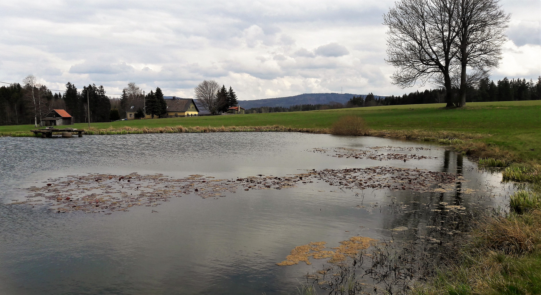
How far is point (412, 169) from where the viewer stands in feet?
63.2

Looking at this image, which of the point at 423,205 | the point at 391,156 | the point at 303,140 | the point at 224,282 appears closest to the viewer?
the point at 224,282

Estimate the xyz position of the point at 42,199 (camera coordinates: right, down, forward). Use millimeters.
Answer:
(-8185, 1864, 12727)

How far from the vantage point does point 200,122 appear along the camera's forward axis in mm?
66000

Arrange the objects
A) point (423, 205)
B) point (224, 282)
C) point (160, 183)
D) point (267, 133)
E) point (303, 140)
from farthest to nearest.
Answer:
point (267, 133)
point (303, 140)
point (160, 183)
point (423, 205)
point (224, 282)

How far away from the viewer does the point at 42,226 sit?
9.92 m

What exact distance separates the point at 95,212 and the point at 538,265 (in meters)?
11.4

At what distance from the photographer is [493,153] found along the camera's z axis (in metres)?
22.6

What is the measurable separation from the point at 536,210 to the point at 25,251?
515 inches

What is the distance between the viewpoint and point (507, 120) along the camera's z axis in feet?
133

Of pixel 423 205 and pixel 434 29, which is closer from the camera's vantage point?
pixel 423 205

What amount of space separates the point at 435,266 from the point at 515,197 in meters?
6.27

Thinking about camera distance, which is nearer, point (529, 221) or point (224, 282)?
point (224, 282)

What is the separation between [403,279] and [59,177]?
16.5 m

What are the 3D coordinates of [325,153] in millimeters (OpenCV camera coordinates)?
(4113, 480, 26547)

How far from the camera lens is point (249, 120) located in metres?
66.6

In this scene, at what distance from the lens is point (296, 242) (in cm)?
880

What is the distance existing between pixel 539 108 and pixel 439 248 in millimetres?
52460

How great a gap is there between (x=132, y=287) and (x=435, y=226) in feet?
25.2

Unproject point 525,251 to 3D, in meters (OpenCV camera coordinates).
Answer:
(5.03, 2.05, 7.00)

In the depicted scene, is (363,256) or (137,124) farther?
(137,124)

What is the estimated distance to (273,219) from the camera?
10.6 meters

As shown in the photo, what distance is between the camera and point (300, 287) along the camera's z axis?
6629 millimetres
